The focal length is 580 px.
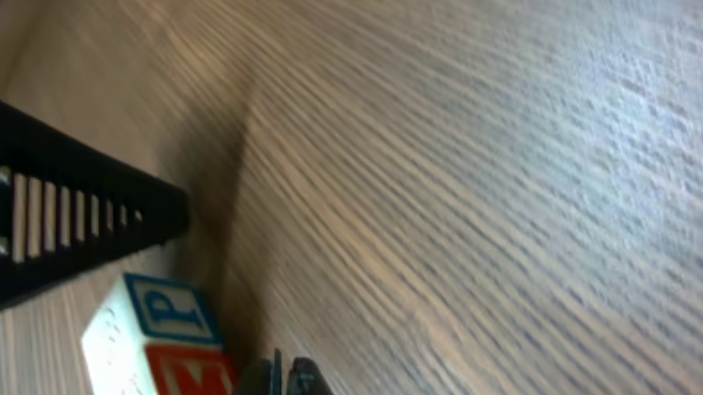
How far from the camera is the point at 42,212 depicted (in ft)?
0.557

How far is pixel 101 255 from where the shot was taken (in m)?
0.174

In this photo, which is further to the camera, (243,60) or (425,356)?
(243,60)

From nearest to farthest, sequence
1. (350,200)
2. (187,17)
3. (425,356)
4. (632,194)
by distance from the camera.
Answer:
(632,194) → (425,356) → (350,200) → (187,17)

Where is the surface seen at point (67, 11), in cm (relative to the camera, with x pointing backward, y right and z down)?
(-39.9, -20.8, -13.6)

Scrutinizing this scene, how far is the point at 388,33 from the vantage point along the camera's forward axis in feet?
0.546

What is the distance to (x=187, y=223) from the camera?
0.199 metres

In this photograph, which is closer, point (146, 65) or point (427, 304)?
point (427, 304)

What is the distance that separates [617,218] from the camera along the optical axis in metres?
0.114

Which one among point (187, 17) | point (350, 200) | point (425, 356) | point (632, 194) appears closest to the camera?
point (632, 194)

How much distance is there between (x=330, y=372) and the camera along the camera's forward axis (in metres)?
0.151

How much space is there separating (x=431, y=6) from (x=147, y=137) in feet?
0.495

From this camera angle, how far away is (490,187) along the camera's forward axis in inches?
5.25

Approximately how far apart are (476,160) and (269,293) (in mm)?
74

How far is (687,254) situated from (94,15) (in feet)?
1.158

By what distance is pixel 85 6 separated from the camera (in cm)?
37.1

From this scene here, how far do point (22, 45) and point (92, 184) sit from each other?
37.6 cm

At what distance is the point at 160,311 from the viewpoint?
0.174 meters

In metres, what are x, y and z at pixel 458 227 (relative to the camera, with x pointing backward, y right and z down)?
(-0.136, 0.024, 0.007)

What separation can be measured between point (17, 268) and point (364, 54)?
0.383 ft

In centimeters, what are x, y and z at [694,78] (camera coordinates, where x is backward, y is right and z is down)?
(-11.1, 6.1, -2.2)

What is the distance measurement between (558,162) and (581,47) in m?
0.025

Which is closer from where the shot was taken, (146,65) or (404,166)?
(404,166)
